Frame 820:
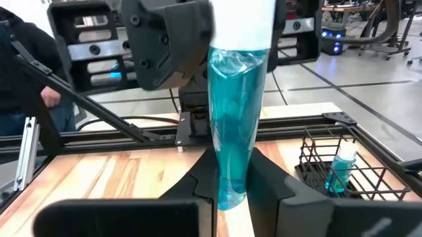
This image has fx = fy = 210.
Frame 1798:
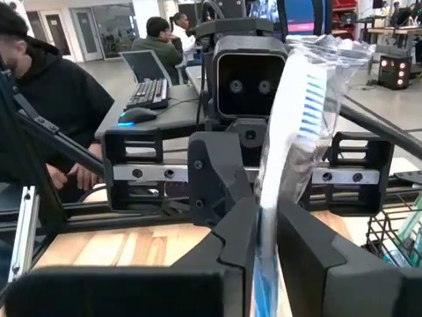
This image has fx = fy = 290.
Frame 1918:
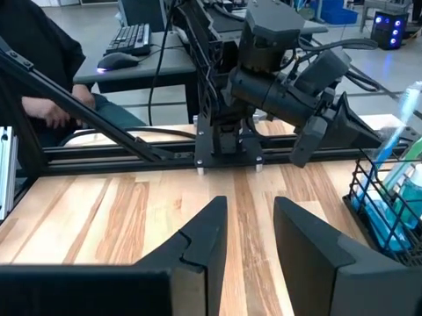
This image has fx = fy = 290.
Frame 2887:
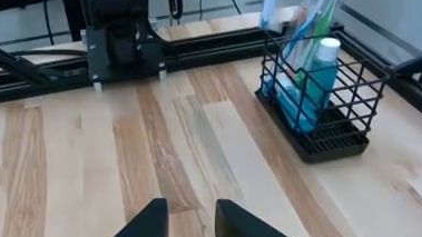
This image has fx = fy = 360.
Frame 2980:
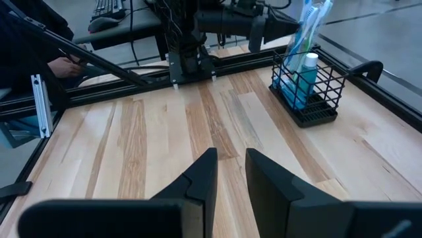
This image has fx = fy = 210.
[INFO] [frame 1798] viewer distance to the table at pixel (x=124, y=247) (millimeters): 509
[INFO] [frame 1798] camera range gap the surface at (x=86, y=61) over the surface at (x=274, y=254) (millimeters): 5021
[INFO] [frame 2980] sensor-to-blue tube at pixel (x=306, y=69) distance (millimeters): 429
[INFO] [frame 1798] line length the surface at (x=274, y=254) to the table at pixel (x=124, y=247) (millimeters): 460
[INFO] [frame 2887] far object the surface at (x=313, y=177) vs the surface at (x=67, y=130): surface at (x=67, y=130)
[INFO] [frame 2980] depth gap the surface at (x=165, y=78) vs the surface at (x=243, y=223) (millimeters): 297
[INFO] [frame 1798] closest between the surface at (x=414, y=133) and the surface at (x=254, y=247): surface at (x=254, y=247)
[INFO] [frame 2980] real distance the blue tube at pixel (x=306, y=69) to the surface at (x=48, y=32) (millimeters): 559
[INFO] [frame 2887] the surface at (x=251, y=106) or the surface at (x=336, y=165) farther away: surface at (x=251, y=106)
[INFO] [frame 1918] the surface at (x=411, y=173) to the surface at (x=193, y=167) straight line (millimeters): 346
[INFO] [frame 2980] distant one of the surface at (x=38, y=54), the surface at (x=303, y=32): surface at (x=38, y=54)
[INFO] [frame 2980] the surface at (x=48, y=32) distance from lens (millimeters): 462
